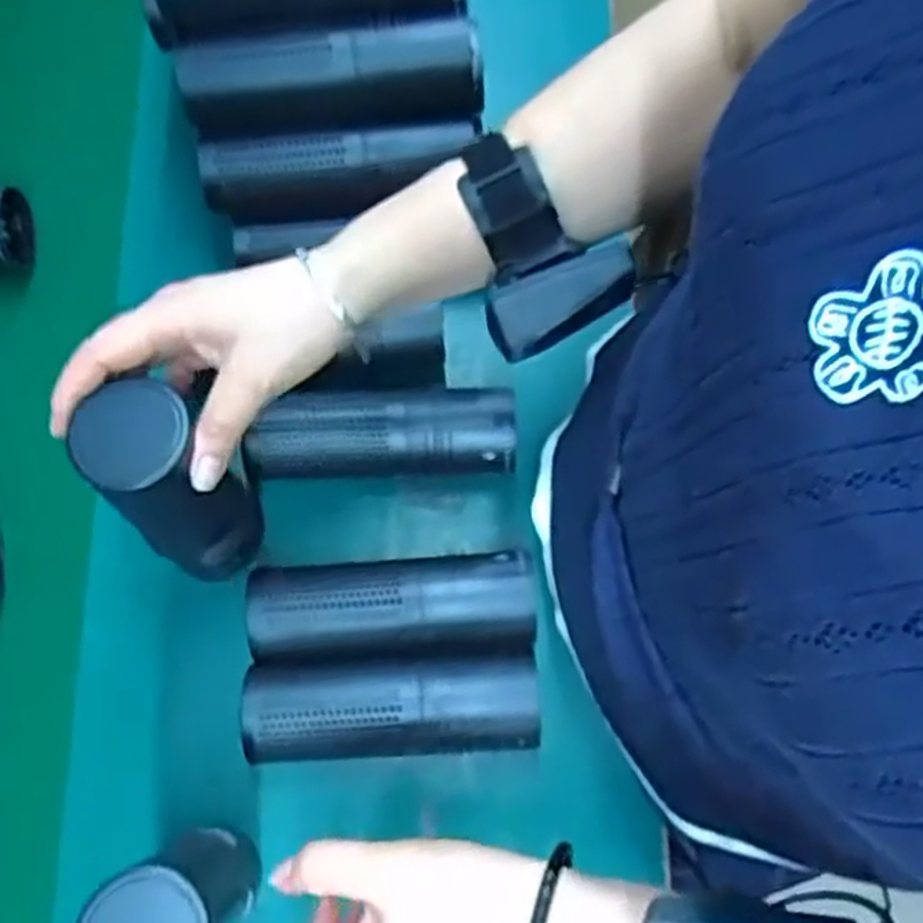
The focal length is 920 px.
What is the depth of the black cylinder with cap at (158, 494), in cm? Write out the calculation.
Edges: (93, 391), (255, 557)
Actual span ≈ 11.8 cm
Span in pixels = √((255 - 93)² + (557 - 391)²) = 232 px
Distance from the camera = focal length · actual span / span in pixels = 920 · 11.8 / 232 = 46.8 cm
